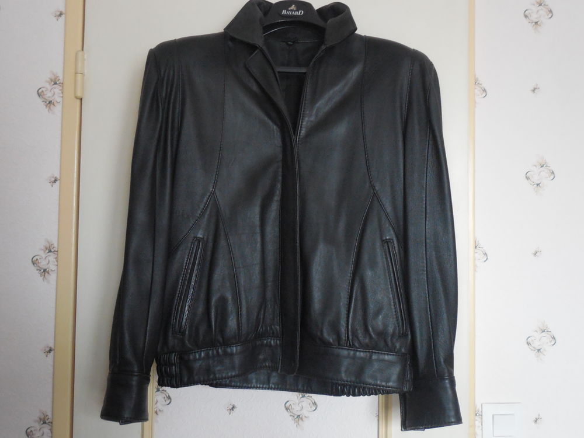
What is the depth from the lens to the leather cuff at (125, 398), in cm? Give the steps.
Edges: (125, 371), (125, 425)
True span parallel to the image plane ≈ 9.4 cm
Span in pixels = 425 - 371 = 54 px
Focal length ≈ 590 px
Depth = focal length · true span / span in pixels = 590 · 9.4 / 54 = 102.7 cm
